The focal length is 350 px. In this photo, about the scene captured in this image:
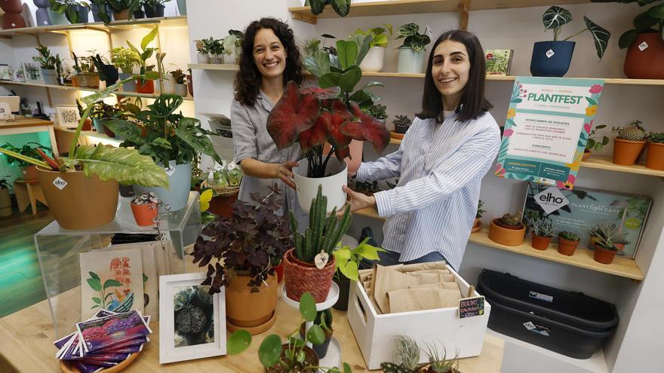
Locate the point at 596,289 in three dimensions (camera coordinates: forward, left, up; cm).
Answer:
(223, -169, -66)

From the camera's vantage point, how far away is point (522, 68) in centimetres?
207

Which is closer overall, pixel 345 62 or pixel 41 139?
pixel 345 62

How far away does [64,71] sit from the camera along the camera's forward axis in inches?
166

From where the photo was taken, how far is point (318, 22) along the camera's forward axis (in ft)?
8.66

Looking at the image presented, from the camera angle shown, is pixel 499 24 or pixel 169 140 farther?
pixel 499 24

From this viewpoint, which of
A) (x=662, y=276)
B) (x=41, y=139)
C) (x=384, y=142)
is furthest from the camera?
(x=41, y=139)

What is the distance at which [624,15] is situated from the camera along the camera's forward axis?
182 cm

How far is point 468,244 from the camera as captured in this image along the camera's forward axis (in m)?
2.52

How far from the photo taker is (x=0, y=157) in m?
4.53

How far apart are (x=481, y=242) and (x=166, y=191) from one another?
1.83m

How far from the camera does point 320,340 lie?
0.74 metres

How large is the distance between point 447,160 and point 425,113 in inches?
13.0

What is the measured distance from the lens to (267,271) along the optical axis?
100 cm

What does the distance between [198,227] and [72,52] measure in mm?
4059

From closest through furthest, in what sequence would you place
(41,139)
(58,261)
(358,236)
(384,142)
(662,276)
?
(384,142)
(58,261)
(662,276)
(358,236)
(41,139)

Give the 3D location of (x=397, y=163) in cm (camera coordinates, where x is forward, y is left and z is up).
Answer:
(167, -31, 11)

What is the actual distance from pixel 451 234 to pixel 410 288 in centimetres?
53

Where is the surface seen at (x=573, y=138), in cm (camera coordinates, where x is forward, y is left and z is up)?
(188, -130, 26)

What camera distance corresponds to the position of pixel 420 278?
43.3 inches

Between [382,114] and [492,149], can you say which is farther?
[382,114]

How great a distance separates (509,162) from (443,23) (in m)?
0.97

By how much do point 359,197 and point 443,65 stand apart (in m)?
0.63
